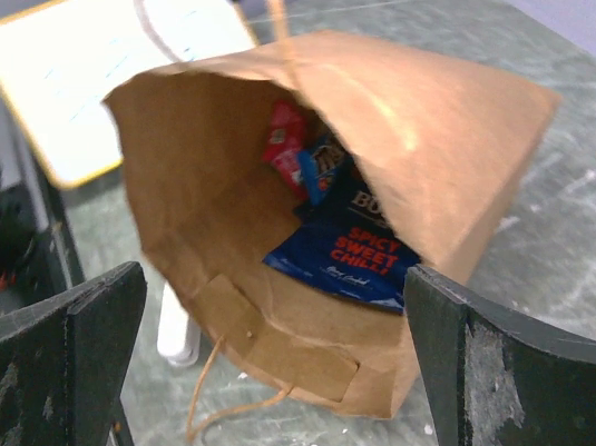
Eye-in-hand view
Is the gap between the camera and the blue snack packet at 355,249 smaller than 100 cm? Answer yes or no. Yes
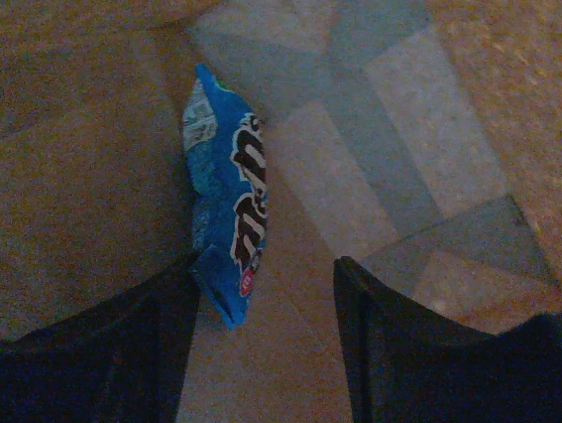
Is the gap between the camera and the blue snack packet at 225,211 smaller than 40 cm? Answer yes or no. Yes
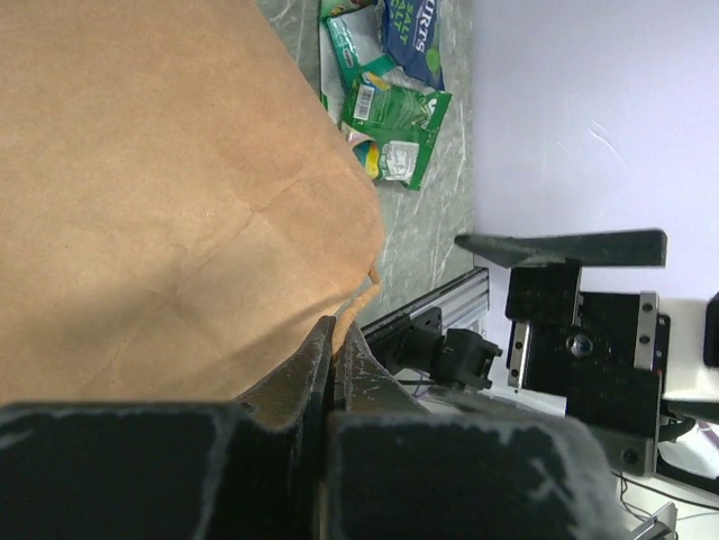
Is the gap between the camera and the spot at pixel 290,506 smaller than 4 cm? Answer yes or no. No
